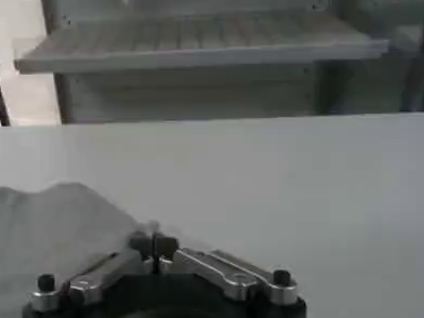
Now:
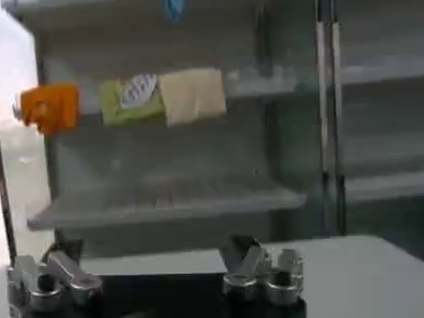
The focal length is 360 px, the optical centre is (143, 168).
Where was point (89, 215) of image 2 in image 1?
[94, 57]
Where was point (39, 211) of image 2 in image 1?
[30, 49]
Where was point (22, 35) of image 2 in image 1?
out of view
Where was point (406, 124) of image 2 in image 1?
out of view
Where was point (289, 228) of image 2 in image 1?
[340, 85]
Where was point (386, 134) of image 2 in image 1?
out of view
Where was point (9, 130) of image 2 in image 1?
out of view
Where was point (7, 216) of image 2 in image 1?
out of view
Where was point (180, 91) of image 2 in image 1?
out of view
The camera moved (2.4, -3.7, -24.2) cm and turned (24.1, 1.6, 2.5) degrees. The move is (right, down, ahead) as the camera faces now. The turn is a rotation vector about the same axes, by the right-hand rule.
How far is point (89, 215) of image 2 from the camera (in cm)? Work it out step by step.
Same point in image 1: (94, 57)
Lens distortion: small
Without the rotation = (94, 57) rotated by (-24.1, -1.6, -2.5) degrees = (84, 214)
Parallax in x = 84 - 89 = -5 px, too small to triangulate
Depth ≈ 116.8 cm
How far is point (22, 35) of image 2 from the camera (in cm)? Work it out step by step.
Same point in image 1: out of view, so can't triangulate
Depth ≈ 139.0 cm
